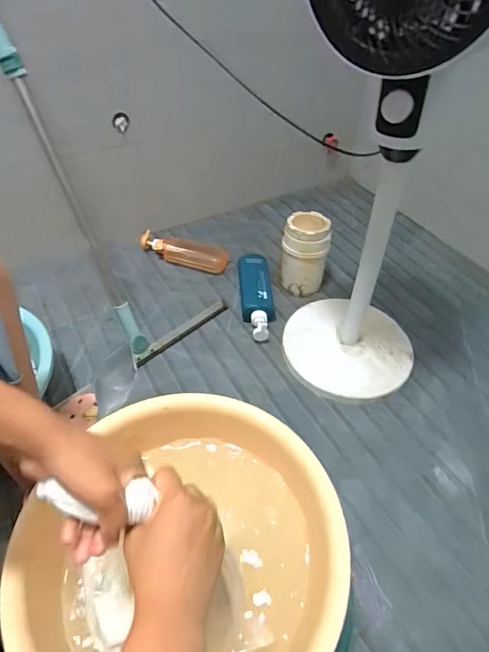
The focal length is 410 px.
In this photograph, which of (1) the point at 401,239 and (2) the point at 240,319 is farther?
(1) the point at 401,239

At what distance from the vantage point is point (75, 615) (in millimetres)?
395

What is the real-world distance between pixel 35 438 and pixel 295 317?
740 millimetres

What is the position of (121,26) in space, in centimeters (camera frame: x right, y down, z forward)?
(-21.3, -51.6, 70.3)

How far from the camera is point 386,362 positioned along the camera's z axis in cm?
86.0

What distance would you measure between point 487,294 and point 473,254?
0.732 feet

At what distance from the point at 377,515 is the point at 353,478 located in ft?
0.226

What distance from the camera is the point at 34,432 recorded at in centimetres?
28.5

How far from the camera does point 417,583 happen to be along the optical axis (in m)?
0.622

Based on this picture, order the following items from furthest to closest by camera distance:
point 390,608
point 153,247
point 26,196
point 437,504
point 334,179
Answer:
1. point 334,179
2. point 153,247
3. point 26,196
4. point 437,504
5. point 390,608

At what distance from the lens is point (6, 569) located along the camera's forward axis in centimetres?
36.9

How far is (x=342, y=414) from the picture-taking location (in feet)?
2.633

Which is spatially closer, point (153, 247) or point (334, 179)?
point (153, 247)

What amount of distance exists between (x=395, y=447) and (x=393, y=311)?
36.9 centimetres

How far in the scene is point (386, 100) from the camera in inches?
20.46

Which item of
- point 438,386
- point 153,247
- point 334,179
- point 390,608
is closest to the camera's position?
point 390,608

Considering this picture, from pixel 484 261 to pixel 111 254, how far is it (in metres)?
1.083

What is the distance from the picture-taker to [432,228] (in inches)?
46.34

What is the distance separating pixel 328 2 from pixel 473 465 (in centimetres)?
77.8

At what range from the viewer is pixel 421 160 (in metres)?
0.975

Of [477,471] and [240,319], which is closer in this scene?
[477,471]

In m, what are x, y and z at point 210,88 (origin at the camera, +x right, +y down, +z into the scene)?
(-0.062, -0.431, 0.741)

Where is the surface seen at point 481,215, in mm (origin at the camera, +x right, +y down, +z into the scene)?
(647, -302, 1112)
